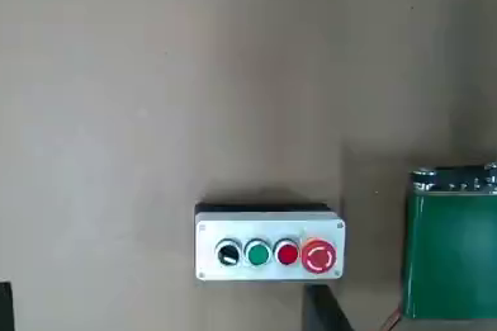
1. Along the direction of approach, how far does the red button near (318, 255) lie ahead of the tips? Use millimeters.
Something like 378 mm.
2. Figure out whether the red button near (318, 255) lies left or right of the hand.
The answer is right.
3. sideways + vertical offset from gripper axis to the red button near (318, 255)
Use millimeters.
You'd move 148 mm right and 135 mm down.
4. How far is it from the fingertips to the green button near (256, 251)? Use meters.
It's 0.413 m.
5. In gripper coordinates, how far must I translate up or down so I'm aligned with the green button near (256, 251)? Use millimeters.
Move 132 mm down.
